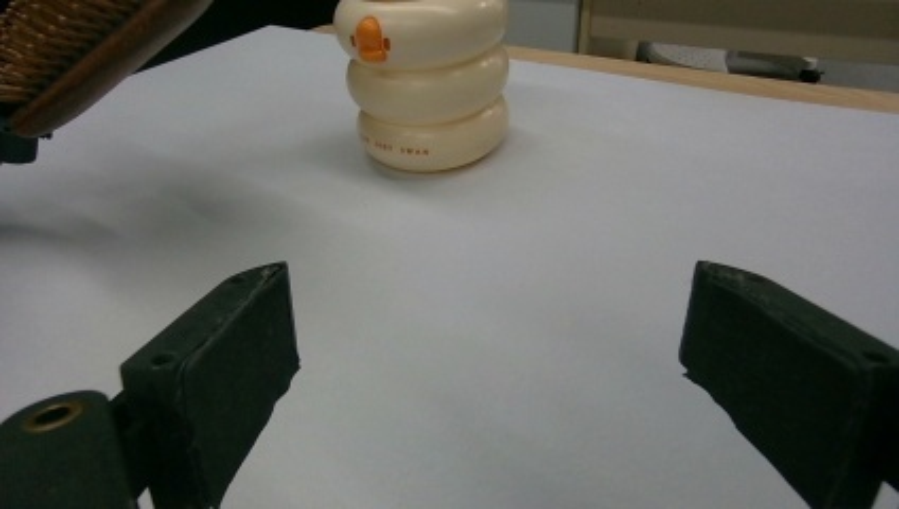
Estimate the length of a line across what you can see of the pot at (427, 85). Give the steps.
Actual size ≈ 9.3 cm
Edge pixels: (348, 85), (503, 85)
Size in pixels = 503 − 348 = 155 px
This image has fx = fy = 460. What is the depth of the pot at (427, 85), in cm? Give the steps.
Depth = focal length × actual size ÷ size in pixels = 460 × 9.3 ÷ 155 = 27.6 cm
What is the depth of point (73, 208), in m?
0.302
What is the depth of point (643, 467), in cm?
14.7
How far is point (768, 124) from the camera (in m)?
0.307
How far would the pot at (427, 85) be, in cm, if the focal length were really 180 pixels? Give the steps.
Depth = focal length × actual size ÷ size in pixels = 180 × 9.3 ÷ 155 = 10.8 cm
